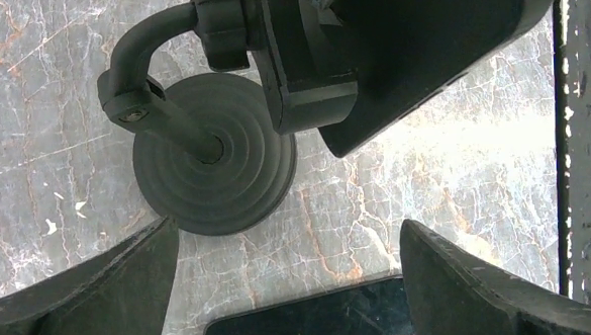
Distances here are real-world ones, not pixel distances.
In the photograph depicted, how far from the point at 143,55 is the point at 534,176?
265mm

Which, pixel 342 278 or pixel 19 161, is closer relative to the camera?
pixel 342 278

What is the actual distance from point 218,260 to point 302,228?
0.062m

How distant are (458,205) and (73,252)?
0.269 meters

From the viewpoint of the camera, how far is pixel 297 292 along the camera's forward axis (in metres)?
0.294

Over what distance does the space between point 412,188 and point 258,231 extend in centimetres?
11.0

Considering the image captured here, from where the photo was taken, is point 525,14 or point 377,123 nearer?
point 525,14

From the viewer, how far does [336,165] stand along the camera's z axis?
0.995 feet

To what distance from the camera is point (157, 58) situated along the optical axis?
1.047 feet

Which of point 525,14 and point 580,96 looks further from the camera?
point 580,96

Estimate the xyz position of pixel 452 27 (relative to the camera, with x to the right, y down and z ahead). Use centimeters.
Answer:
(3.0, -2.7, 8.5)

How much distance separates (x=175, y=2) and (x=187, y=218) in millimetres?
159

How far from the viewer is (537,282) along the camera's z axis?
0.288 metres

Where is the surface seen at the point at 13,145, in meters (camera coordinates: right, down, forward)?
(-0.205, -0.016, 0.316)

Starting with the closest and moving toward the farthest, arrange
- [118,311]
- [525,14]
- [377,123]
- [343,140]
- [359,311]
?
[525,14]
[118,311]
[377,123]
[343,140]
[359,311]

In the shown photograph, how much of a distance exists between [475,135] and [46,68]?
31.3cm

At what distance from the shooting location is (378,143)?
0.304 meters

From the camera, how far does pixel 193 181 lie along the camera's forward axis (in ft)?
0.967

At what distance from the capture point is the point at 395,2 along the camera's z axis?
0.098 m

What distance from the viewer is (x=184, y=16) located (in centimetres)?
13.2

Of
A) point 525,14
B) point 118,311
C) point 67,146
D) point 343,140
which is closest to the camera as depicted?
point 525,14

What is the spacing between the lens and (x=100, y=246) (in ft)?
0.996

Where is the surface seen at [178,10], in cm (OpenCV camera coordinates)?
(-3.5, -4.7, 13.3)
